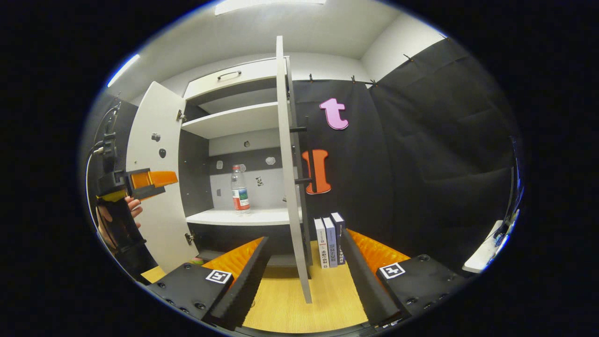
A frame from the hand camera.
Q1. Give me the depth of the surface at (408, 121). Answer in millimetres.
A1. 704 millimetres

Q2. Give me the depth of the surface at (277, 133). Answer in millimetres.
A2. 727 millimetres

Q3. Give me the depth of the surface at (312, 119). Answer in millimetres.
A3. 911 millimetres

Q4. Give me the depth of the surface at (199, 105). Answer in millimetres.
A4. 565 millimetres

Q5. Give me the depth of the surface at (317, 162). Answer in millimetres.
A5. 902 millimetres

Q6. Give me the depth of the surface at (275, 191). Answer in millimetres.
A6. 727 millimetres

